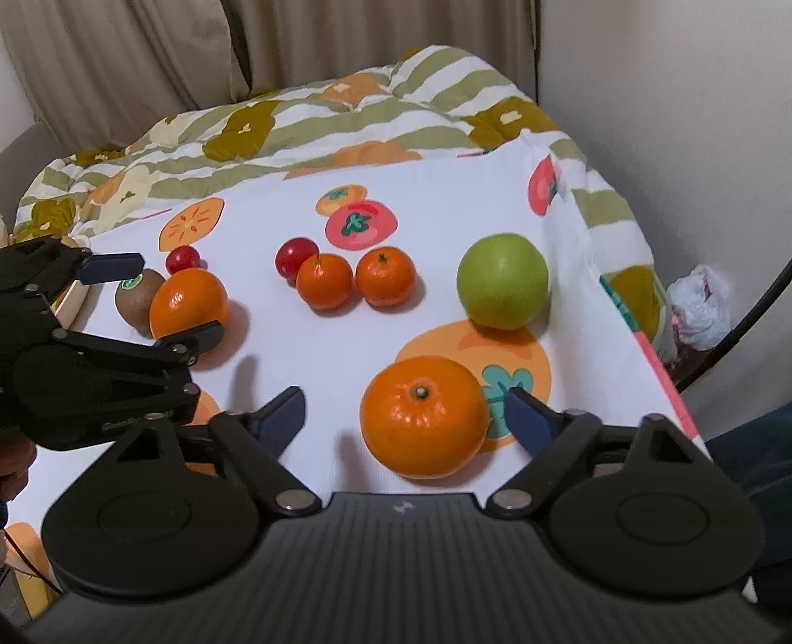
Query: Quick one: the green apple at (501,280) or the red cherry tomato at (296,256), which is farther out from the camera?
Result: The red cherry tomato lies farther out.
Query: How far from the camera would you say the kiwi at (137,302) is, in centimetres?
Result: Maybe 23 cm.
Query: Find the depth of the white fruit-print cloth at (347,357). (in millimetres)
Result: That's 216 mm.
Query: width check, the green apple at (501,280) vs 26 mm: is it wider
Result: Yes
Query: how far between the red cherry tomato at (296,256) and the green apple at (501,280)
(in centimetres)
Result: Around 14 cm, point to point.
